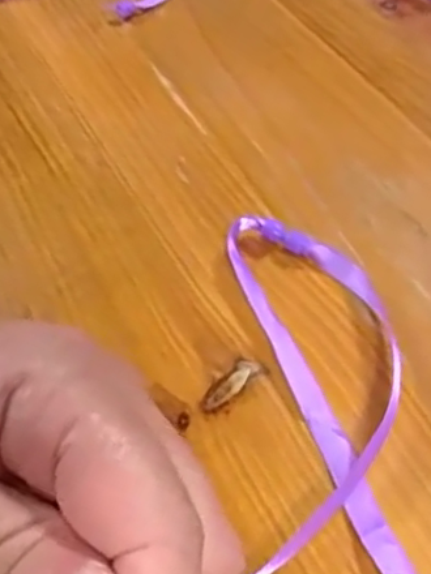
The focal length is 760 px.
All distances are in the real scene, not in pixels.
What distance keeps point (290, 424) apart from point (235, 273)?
6.6cm

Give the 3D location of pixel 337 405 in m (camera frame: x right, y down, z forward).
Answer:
(0.042, 0.041, 0.260)

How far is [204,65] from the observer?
382mm

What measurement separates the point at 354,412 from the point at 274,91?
175 millimetres

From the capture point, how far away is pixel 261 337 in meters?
0.277

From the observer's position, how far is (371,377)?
267mm

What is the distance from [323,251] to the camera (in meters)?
0.293

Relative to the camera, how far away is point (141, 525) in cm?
13.4

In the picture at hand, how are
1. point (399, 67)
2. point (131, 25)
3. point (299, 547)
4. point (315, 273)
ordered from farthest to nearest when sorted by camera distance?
point (131, 25) > point (399, 67) > point (315, 273) > point (299, 547)

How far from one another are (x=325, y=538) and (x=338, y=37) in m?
0.258

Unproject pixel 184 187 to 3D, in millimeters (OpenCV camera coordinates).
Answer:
(-13, -43, 333)

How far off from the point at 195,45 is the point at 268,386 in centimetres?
20.7

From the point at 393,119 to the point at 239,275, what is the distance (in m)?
0.117

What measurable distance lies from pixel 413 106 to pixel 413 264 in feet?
0.314

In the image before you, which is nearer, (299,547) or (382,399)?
(299,547)

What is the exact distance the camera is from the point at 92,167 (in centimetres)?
34.6

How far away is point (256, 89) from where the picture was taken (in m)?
0.367

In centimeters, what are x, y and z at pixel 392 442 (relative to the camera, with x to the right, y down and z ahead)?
(5.9, 5.2, 24.9)

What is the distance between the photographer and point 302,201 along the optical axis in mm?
320

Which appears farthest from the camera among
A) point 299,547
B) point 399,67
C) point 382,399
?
point 399,67

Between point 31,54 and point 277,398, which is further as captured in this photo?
point 31,54

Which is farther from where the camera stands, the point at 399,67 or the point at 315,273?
the point at 399,67

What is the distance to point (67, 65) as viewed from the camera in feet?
1.298
